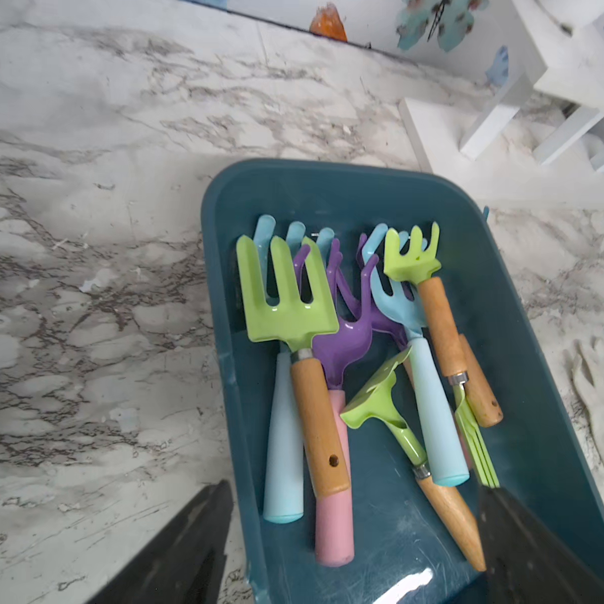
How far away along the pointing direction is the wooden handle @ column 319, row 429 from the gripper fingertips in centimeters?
9.3 centimeters
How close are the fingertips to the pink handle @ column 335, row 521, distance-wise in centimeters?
14.0 centimeters
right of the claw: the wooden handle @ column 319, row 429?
No
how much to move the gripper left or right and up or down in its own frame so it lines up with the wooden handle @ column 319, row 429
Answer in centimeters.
2.0 centimeters to the left; 6.9 centimeters down
